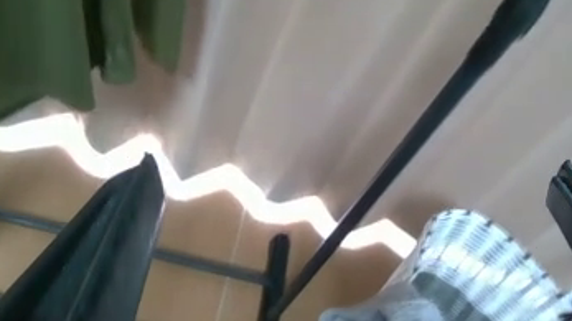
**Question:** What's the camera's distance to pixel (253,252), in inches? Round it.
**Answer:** Around 42 in

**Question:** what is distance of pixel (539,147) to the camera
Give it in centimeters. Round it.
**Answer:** Around 93 cm

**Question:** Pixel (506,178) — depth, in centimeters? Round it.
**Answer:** Around 101 cm

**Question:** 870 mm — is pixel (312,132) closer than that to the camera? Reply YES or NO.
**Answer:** NO

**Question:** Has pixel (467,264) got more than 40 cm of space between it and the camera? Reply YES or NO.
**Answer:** YES

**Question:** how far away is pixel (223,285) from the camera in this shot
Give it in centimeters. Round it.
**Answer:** Around 102 cm

